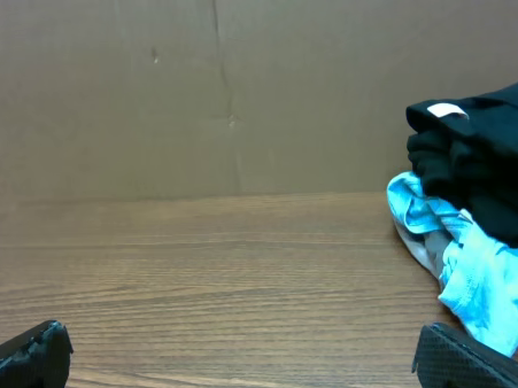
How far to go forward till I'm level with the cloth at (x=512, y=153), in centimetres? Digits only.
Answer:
19.8
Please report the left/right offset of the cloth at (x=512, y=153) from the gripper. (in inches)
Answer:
right 7.9
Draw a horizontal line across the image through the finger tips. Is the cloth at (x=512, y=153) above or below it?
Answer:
above
